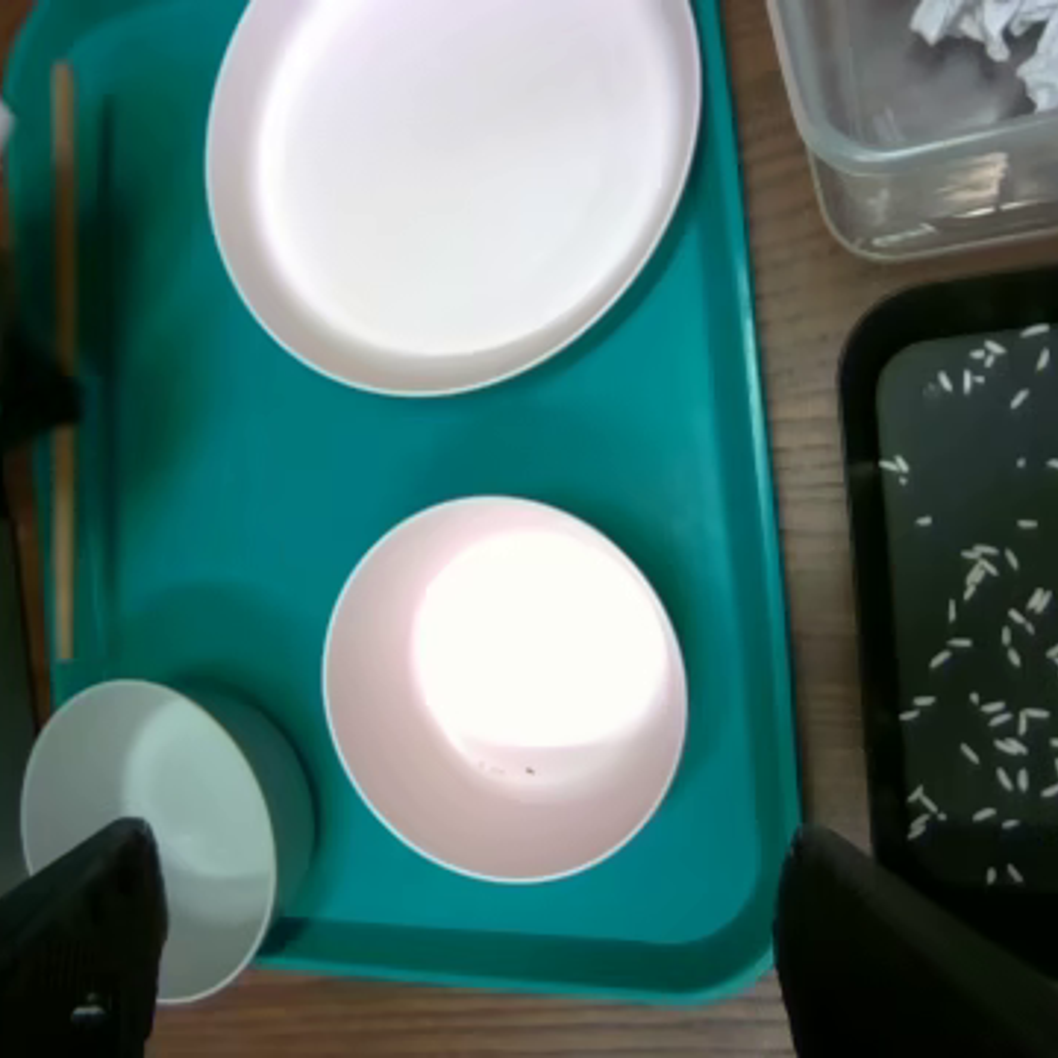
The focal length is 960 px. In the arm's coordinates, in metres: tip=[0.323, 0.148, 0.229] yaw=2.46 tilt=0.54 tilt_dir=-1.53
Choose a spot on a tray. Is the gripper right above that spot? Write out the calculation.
Tray: pixel (254, 468)
Going straight down, the gripper lands at: (731, 615)
Error right in the image ≈ -0.188 m
Error up in the image ≈ 0.049 m
Image right, in the arm's axes = (cos(yaw), sin(yaw)) = (cos(2.46), sin(2.46)) = (-0.777, 0.630)
Image up, in the arm's axes = (-sin(yaw), cos(yaw)) = (-0.630, -0.777)
Move = error right * image right + error up * image up = -0.188 * (-0.777, 0.630) + 0.049 * (-0.630, -0.777) = (0.115, -0.157) m
Goal = tip + move = (0.323, 0.148) + (0.115, -0.157) = (0.438, -0.009) m
Distance to move = sqrt(0.115^2 + (-0.157)^2) = 0.195 m
Lined up (within 0.02 m)? 0.195 >= 0.02, so no
